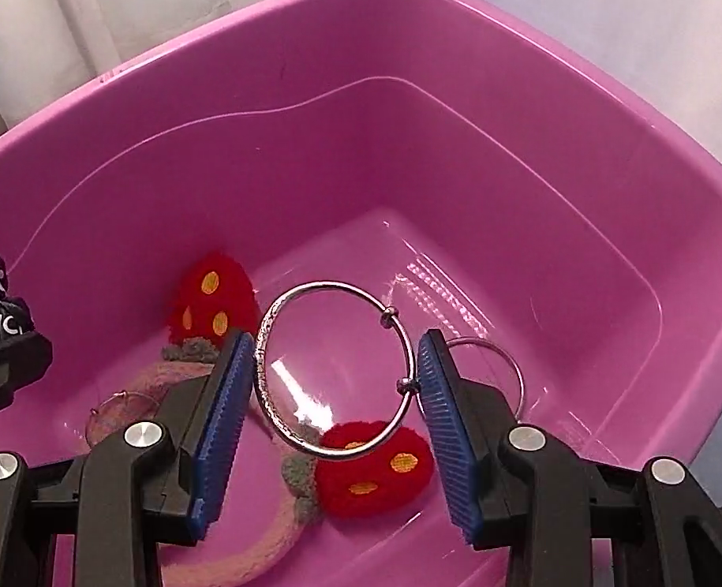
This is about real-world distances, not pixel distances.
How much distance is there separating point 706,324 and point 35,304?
0.312 metres

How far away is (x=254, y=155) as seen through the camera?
0.858ft

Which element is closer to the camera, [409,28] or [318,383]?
[409,28]

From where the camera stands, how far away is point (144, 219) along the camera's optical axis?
0.803 feet

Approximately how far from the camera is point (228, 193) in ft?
0.886

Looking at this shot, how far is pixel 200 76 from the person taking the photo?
206 millimetres

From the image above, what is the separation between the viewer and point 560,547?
0.054m

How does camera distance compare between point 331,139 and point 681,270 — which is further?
point 331,139

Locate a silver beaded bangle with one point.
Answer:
(332, 366)

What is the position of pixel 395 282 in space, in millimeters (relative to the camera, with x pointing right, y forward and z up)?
(24, 337, 8)

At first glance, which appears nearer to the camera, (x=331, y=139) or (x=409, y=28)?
(x=409, y=28)

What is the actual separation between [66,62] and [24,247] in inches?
10.99

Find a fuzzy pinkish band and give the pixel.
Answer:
(245, 555)

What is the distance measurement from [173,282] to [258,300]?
6.2cm

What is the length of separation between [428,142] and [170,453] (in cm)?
24.9

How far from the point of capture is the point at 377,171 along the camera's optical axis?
327 mm

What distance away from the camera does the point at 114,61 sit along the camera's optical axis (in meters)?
0.390

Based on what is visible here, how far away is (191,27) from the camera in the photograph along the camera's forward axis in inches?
16.34

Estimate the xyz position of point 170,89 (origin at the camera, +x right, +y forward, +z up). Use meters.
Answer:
(-0.089, 0.200, 0.094)
